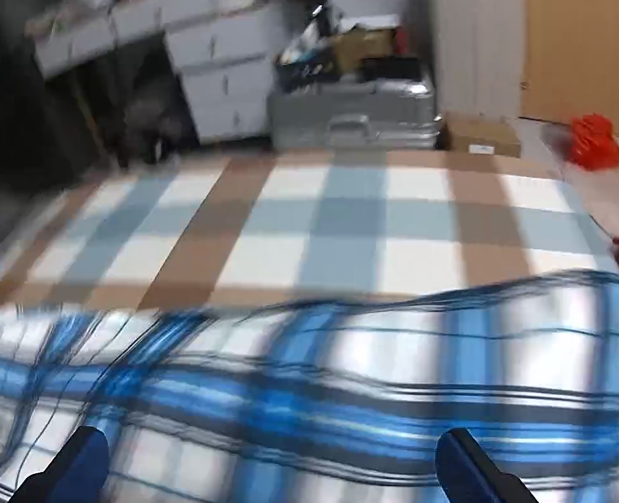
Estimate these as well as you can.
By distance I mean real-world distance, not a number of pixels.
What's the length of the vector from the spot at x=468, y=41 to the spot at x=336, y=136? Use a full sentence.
The real-world distance between the spot at x=468, y=41 and the spot at x=336, y=136 is approximately 20.3 inches.
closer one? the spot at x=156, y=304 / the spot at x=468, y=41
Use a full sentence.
Comparing the spot at x=156, y=304 with the spot at x=468, y=41, the nearer to the camera is the spot at x=156, y=304.
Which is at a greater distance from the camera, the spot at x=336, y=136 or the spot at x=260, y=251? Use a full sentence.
In terms of distance to the camera, between the spot at x=336, y=136 and the spot at x=260, y=251 the larger belongs to the spot at x=336, y=136.
